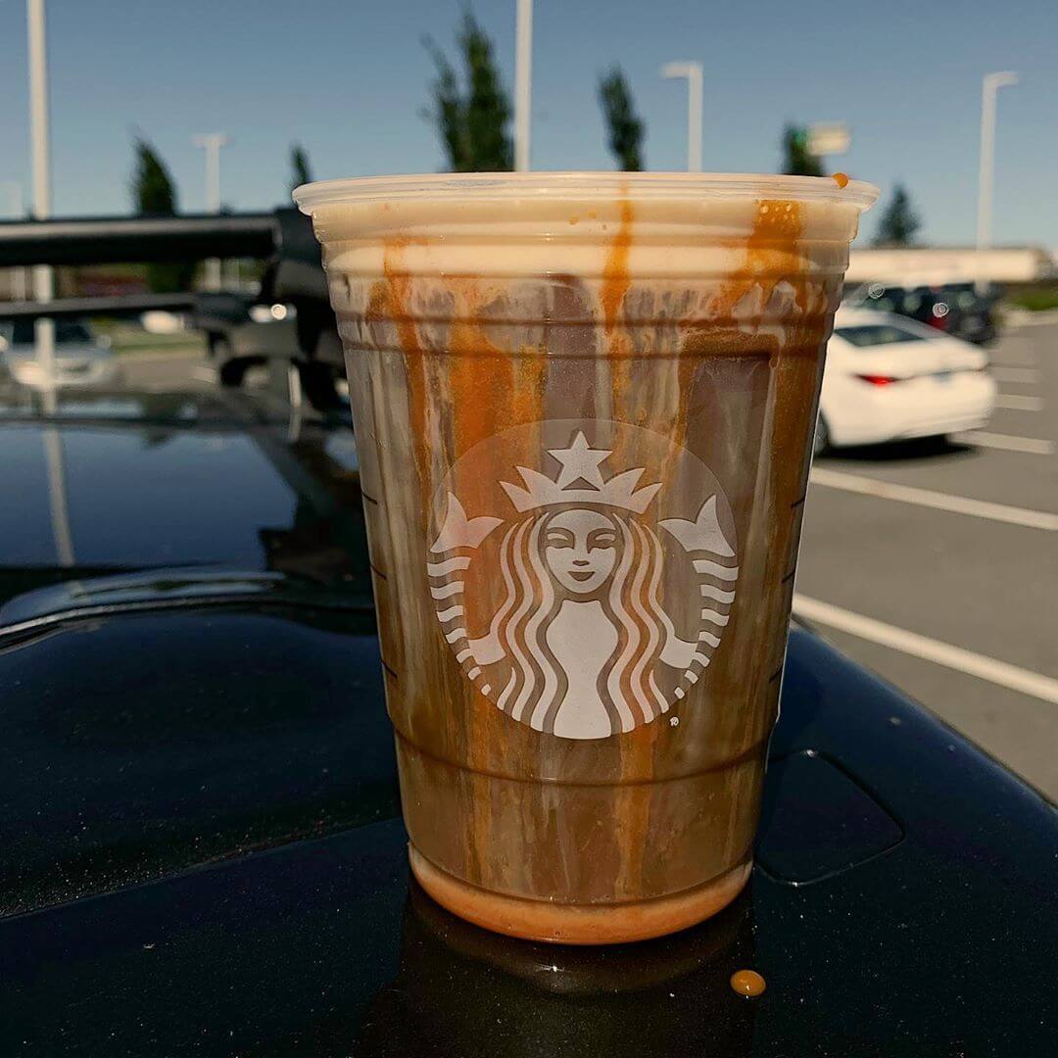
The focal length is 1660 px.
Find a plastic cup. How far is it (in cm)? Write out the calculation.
Pixel: (585, 516)
Edges: (580, 939), (585, 177)
Apparent size = √((585 - 580)² + (939 - 177)²) = 762 px
Real size ≈ 12.3 cm
Distance = focal length · real size / apparent size = 1660 · 12.3 / 762 = 26.8 cm
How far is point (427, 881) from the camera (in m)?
0.298
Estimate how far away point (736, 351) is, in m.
0.261
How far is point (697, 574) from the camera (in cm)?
26.6
